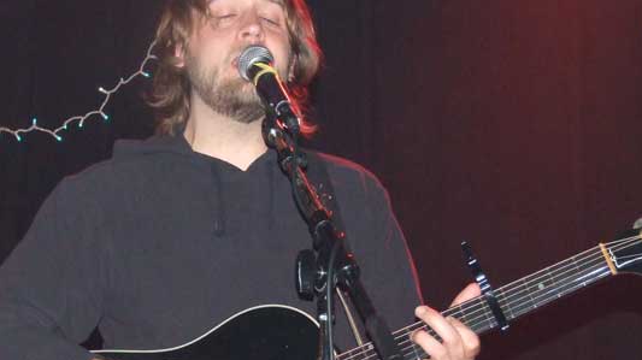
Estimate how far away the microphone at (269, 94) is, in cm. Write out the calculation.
Edges: (248, 47), (290, 134)
Actual span across the line of sight ≈ 19.5 cm
Span in pixels = √((290 - 248)² + (134 - 47)²) = 97 px
Focal length ≈ 1010 px
Depth = focal length × actual span / span in pixels = 1010 × 19.5 / 97 = 203.0 cm
